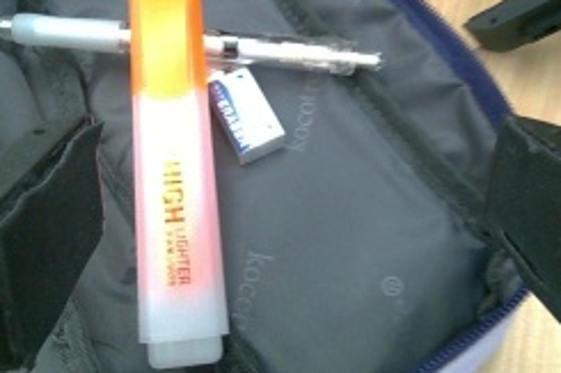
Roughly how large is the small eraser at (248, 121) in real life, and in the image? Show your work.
Physical size ≈ 3.4 cm
Endpoints: (224, 72), (265, 153)
Size in pixels = √((265 − 224)² + (153 − 72)²) = 91 px
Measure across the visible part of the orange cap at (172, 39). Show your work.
Physical size ≈ 2.3 cm
Endpoints: (132, 41), (203, 38)
Size in pixels = √((203 − 132)² + (41 − 38)²) = 71 px
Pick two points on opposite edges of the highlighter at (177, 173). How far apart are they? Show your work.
Physical size ≈ 2.4 cm
Endpoints: (135, 176), (213, 172)
Size in pixels = √((213 − 135)² + (176 − 172)²) = 78 px
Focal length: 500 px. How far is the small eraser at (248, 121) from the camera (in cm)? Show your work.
Distance from the camera = focal length × physical size / size in pixels = 500 × 3.4 / 91 = 18.7 cm
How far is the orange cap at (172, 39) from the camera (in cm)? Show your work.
Distance from the camera = focal length × physical size / size in pixels = 500 × 2.3 / 71 = 16.2 cm
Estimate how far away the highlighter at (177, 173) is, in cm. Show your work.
Distance from the camera = focal length × physical size / size in pixels = 500 × 2.4 / 78 = 15.4 cm
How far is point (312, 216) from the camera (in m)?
0.173
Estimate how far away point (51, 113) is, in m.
0.186
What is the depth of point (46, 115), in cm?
18.6
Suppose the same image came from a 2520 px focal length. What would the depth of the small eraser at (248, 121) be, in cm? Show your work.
Distance from the camera = focal length × physical size / size in pixels = 2520 × 3.4 / 91 = 94.2 cm
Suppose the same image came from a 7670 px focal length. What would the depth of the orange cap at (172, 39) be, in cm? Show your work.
Distance from the camera = focal length × physical size / size in pixels = 7670 × 2.3 / 71 = 248.5 cm
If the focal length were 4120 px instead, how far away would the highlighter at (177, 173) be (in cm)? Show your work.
Distance from the camera = focal length × physical size / size in pixels = 4120 × 2.4 / 78 = 126.8 cm
